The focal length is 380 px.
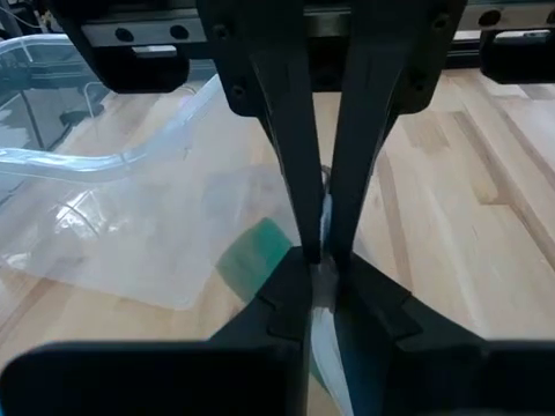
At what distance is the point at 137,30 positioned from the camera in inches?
4.95

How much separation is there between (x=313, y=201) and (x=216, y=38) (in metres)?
0.059

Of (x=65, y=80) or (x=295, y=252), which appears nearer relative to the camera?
(x=295, y=252)

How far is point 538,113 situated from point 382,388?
20.44 inches

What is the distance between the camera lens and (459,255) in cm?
30.2

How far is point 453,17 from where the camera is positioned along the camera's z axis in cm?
9.9

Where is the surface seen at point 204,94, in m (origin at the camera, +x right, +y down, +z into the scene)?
(-0.045, -0.070, 0.230)

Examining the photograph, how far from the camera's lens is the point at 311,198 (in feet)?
0.290

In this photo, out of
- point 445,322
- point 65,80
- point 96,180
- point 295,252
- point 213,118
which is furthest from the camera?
point 65,80

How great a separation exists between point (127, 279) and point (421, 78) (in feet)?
0.851

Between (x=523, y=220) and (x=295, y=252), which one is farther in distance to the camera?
(x=523, y=220)

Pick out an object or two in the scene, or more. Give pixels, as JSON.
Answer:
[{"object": "clear plastic wrapper", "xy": [112, 232]}, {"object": "dark green bandage", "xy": [256, 254]}]

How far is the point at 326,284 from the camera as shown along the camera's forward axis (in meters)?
0.095

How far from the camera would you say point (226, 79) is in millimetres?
125

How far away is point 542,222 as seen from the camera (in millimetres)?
321

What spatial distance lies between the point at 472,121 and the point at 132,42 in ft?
1.438

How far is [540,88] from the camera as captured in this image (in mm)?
506

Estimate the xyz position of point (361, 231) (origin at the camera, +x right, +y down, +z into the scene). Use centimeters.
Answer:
(7.5, 2.1, 33.3)
